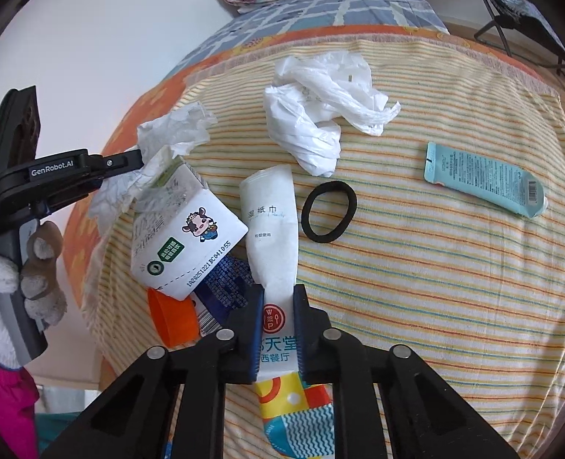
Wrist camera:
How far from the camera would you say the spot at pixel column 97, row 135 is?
55.7 cm
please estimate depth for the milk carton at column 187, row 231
10.8 cm
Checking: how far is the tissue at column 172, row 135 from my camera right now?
14.3 cm
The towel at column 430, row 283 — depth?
10.7 cm
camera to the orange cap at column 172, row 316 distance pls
12.3 cm
